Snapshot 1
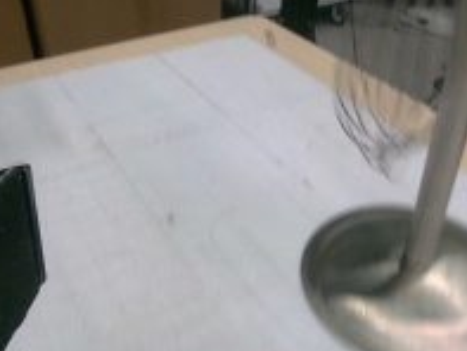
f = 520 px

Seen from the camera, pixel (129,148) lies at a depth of 0.484 metres.
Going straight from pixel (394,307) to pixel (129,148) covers 0.276 metres.
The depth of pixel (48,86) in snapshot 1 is 0.589 metres.
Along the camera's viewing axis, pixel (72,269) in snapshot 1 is 0.360 metres out.
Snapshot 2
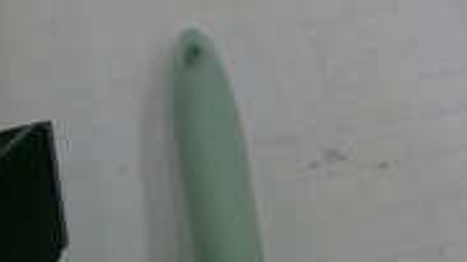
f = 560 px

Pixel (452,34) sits 0.266 metres from the camera.
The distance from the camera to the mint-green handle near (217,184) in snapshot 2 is 0.203 metres.
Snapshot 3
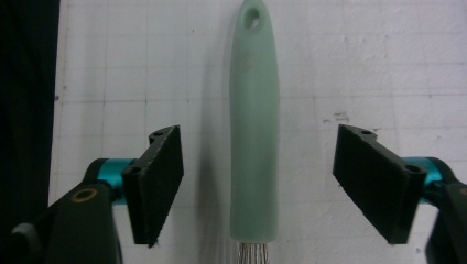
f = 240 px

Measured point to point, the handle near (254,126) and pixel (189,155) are 0.042 metres apart.
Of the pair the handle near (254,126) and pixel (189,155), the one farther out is pixel (189,155).
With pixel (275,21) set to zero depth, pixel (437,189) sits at -0.076 metres.
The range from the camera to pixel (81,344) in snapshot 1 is 0.310 metres.
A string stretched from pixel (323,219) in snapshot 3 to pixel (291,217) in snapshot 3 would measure 0.018 metres.
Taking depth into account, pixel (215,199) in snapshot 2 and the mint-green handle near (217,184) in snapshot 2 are 0.006 metres apart.
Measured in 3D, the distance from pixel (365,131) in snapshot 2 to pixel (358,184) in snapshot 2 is 0.026 metres.
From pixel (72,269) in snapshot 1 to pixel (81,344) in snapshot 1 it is 0.066 metres.
